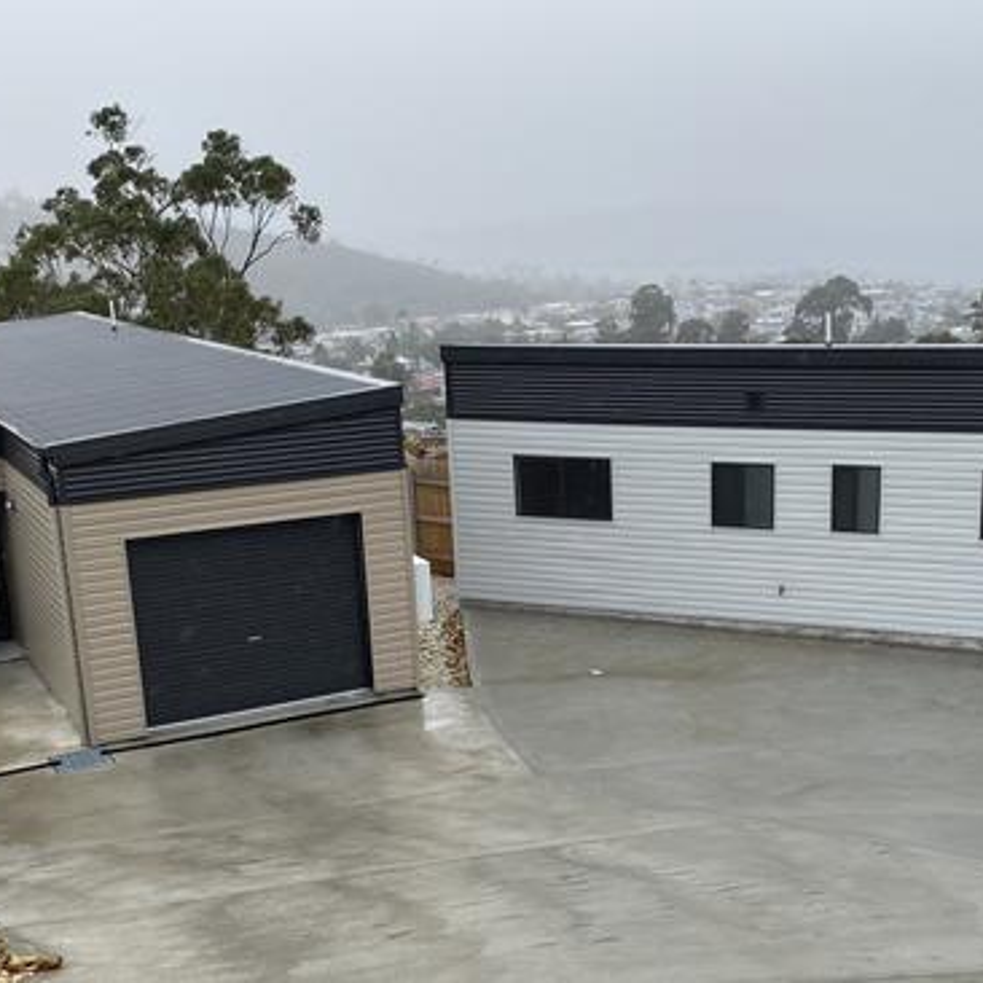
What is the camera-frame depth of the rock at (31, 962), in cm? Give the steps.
Edge pixels: (5, 965), (64, 962)
Real size across the line of sight ≈ 34.6 cm
Size in the image = √((64 - 5)² + (965 - 962)²) = 59 px
Focal length ≈ 1250 px
Depth = focal length · real size / size in the image = 1250 · 34.6 / 59 = 733.1 cm
